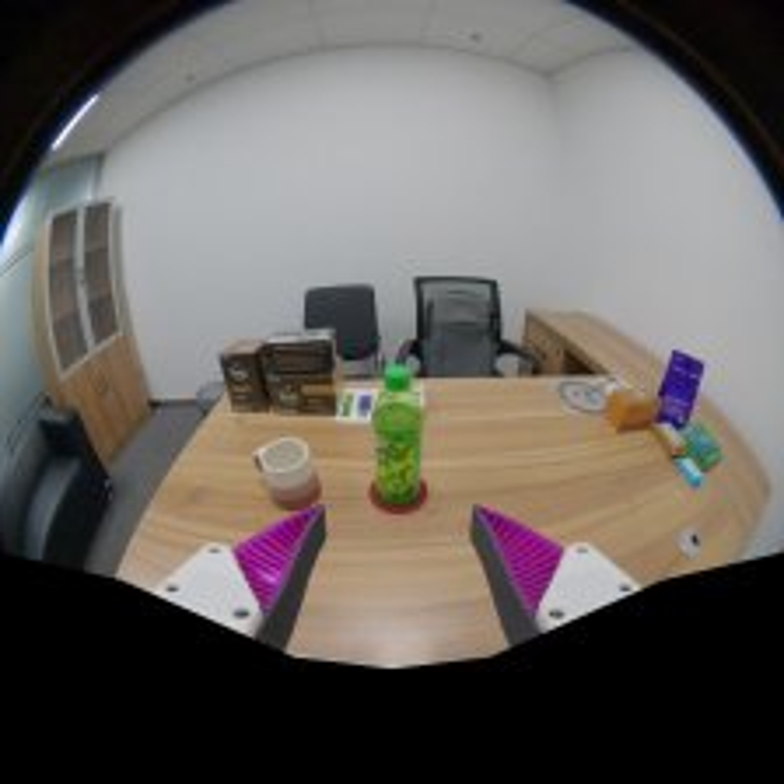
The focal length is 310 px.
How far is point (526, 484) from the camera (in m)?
0.44
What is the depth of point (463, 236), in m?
1.54
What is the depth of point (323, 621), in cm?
26.2
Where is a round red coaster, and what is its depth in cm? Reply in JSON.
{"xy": [376, 498], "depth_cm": 42.7}
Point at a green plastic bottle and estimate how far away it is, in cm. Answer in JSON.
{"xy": [397, 411], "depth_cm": 34.2}
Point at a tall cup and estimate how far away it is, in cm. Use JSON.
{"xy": [285, 484], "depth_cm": 38.7}
